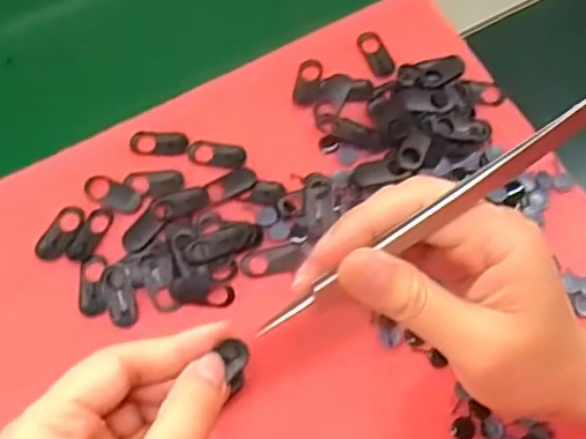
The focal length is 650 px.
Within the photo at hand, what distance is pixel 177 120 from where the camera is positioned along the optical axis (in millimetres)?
367

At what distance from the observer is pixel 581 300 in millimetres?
324

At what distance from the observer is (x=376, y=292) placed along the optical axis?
0.744ft

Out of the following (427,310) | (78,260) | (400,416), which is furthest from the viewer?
(78,260)

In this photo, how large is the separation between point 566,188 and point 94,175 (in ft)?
0.839

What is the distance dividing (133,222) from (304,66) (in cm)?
13.2

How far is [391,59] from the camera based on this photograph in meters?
0.378

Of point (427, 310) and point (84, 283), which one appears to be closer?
point (427, 310)

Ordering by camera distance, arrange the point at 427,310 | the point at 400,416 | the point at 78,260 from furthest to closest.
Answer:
1. the point at 78,260
2. the point at 400,416
3. the point at 427,310

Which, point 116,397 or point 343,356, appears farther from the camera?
point 343,356

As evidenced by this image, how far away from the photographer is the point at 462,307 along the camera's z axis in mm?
226

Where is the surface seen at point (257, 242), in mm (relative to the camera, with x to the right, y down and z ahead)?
(-18, 12, 339)

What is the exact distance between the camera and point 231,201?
347 mm

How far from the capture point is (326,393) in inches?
12.29

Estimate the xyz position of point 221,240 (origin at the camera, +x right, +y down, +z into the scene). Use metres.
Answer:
(-0.036, 0.011, 0.334)

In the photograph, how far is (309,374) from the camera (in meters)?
0.314

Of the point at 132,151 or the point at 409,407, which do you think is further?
the point at 132,151

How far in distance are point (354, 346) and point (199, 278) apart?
3.29 inches

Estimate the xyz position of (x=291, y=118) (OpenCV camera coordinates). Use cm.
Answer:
(-0.1, -5.7, 36.7)

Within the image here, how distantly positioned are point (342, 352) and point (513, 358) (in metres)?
0.110

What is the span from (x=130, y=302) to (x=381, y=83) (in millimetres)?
183

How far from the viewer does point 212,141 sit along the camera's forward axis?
0.361 meters

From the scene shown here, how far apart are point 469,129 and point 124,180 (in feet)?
0.623
